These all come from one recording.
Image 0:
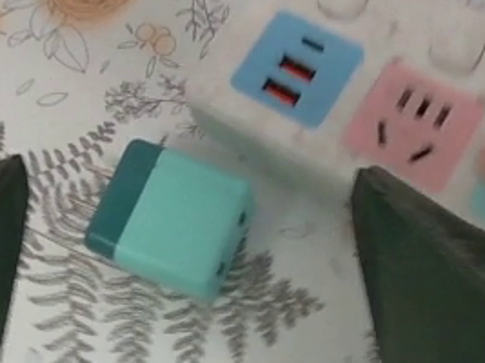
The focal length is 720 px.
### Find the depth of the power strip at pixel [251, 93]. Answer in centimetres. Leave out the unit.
23.8

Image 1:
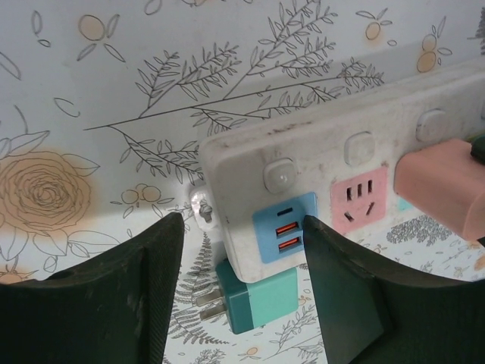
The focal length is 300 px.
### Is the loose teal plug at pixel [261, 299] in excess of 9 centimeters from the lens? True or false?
True

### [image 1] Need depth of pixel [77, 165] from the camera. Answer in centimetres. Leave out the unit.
13.7

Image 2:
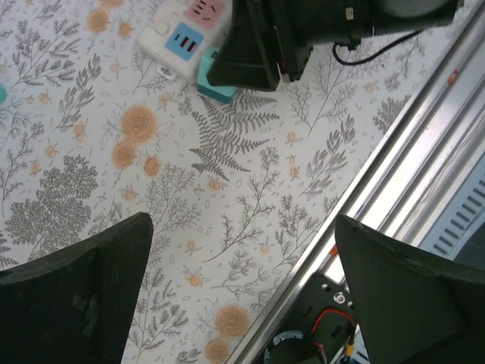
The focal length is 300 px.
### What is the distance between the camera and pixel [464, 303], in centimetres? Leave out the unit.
6.1

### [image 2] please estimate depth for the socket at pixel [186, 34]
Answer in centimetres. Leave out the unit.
33.3

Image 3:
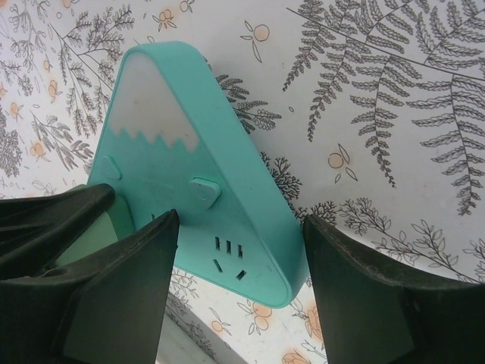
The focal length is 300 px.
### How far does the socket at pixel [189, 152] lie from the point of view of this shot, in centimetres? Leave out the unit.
12.6

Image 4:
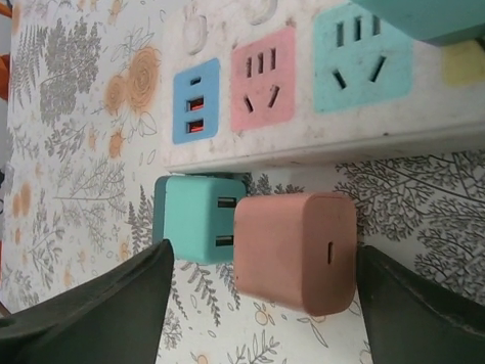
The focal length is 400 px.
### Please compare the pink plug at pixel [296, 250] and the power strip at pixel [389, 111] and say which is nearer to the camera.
power strip

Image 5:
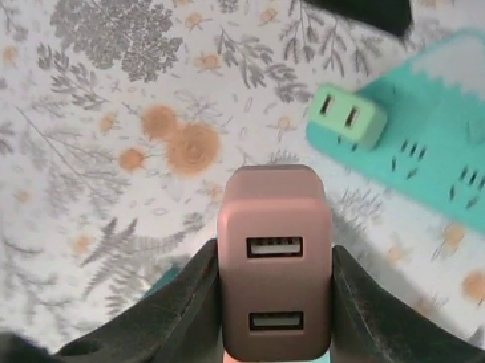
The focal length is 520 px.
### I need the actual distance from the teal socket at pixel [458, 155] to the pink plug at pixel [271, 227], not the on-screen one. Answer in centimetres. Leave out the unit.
24.7

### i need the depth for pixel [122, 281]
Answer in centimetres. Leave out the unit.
42.0

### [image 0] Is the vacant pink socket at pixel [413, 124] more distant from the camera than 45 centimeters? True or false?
False

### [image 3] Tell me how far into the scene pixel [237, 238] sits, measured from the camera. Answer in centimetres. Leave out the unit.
13.1

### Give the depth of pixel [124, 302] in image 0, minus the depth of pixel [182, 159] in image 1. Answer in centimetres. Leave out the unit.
10.2

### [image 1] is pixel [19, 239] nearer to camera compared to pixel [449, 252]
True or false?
True

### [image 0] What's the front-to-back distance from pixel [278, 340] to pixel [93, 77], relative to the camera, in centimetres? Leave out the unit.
4.0

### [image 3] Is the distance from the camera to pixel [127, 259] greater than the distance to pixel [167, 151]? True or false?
False

